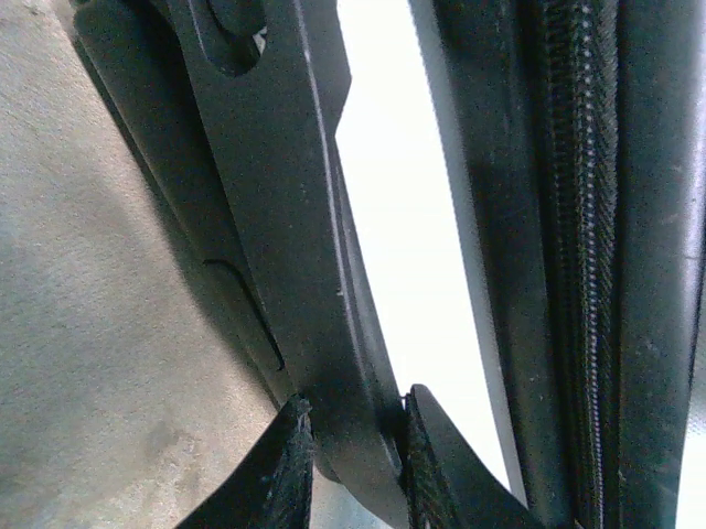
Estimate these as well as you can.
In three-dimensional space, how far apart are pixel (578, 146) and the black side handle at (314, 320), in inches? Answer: 2.5
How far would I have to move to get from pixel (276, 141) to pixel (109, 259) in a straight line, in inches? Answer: 2.6
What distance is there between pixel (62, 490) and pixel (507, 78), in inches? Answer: 5.1
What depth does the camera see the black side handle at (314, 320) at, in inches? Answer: 3.2
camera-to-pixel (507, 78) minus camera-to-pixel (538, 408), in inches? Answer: -1.7
